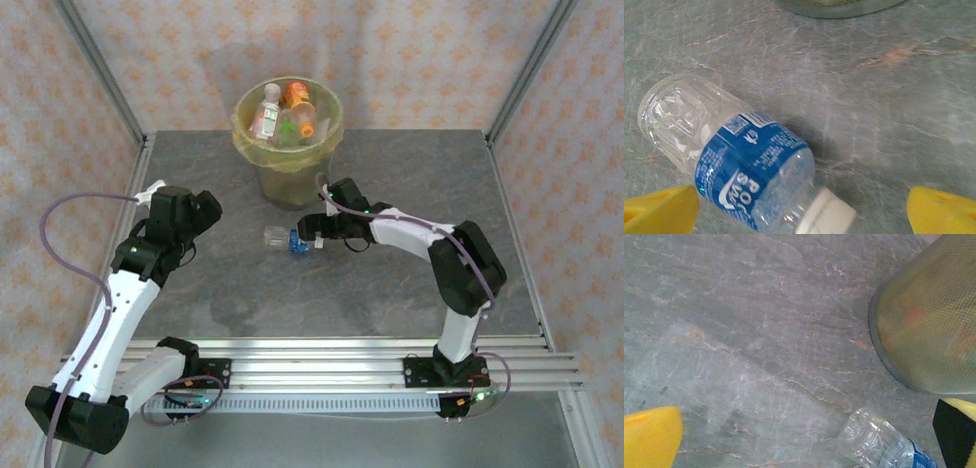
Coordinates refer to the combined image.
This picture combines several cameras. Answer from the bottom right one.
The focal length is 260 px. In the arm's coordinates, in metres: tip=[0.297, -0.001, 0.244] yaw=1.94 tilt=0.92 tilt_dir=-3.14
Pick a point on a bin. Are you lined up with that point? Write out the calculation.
Bin: at (951, 324)
Where the gripper would land if lowered straight down: (723, 418)
Error right in the picture ~ 0.222 m
Error up in the picture ~ 0.099 m
Picture right, in the arm's axes = (cos(yaw), sin(yaw)) = (cos(1.94), sin(1.94)) = (-0.361, 0.933)
Picture up, in the arm's axes = (-sin(yaw), cos(yaw)) = (-0.933, -0.361)
Move = error right * picture right + error up * picture up = 0.222 * (-0.361, 0.933) + 0.099 * (-0.933, -0.361) = (-0.173, 0.171) m
Target = tip + move = (0.297, -0.001) + (-0.173, 0.171) = (0.124, 0.170) m
Distance to move = sqrt((-0.173)**2 + 0.171**2) = 0.243 m
Lined up (within 0.02 m)? 0.243 >= 0.02, so no
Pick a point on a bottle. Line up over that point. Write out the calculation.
Bottle: at (876, 444)
Where the gripper would land if lowered straight down: (723, 418)
Error right in the picture ~ 0.199 m
Error up in the picture ~ -0.033 m
Picture right, in the arm's axes = (cos(yaw), sin(yaw)) = (cos(1.94), sin(1.94)) = (-0.361, 0.933)
Picture up, in the arm's axes = (-sin(yaw), cos(yaw)) = (-0.933, -0.361)
Move = error right * picture right + error up * picture up = 0.199 * (-0.361, 0.933) + (-0.033) * (-0.933, -0.361) = (-0.041, 0.198) m
Target = tip + move = (0.297, -0.001) + (-0.041, 0.198) = (0.256, 0.197) m
Distance to move = sqrt((-0.041)**2 + 0.198**2) = 0.202 m
Lined up before the move (within 0.02 m)? 0.202 >= 0.02, so no
